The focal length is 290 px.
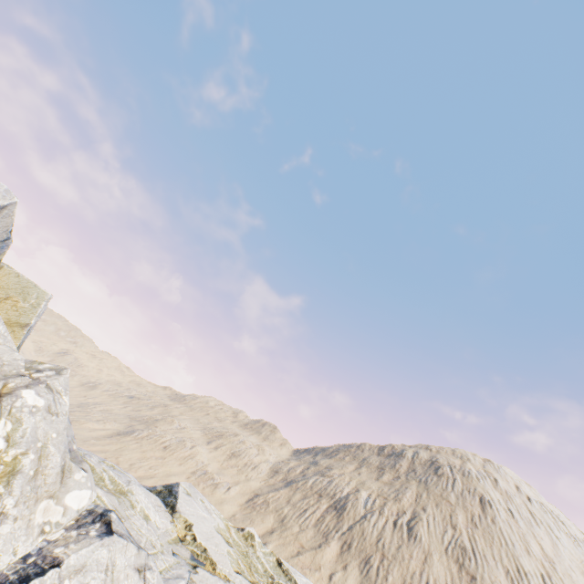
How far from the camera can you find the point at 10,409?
8492mm

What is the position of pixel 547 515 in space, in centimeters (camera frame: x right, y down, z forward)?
(5922, 5162, 6756)

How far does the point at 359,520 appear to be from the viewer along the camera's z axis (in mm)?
55531

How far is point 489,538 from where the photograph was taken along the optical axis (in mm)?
53969

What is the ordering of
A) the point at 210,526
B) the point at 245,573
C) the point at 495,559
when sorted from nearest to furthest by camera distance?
the point at 245,573, the point at 210,526, the point at 495,559

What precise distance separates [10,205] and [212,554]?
20.5 metres

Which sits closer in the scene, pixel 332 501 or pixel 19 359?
pixel 19 359

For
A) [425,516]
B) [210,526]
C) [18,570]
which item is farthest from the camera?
[425,516]

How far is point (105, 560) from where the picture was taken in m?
8.19

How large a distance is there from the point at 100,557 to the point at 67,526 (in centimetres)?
189

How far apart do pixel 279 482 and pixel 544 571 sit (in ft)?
169

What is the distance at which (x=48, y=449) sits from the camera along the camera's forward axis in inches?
342

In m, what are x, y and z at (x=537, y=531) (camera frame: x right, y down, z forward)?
(50.42, 49.30, 60.09)

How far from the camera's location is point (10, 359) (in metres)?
9.84

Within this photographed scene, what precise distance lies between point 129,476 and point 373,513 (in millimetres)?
56888

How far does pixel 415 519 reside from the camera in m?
56.3

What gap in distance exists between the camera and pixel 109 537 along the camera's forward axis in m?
8.56

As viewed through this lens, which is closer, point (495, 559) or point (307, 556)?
point (307, 556)

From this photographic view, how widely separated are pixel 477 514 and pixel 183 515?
69.6 meters

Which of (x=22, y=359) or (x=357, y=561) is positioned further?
(x=357, y=561)

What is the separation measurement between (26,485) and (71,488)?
122 centimetres

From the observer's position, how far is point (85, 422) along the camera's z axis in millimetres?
76562

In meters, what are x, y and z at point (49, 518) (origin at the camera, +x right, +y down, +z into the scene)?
(-6.39, 5.98, 7.70)
